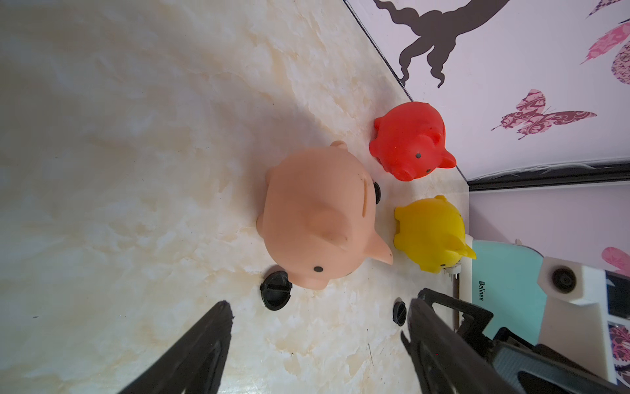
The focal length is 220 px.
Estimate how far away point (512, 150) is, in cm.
68.6
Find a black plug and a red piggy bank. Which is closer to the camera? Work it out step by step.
Black plug: pixel (276, 295), depth ~ 22.6 cm
Red piggy bank: pixel (409, 140), depth ~ 31.6 cm
Comparison: 22.6 < 31.6
Closer: black plug
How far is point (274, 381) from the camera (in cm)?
22.2
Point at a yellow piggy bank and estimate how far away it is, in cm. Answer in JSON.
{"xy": [430, 233], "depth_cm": 35.3}
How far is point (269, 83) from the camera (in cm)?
24.6
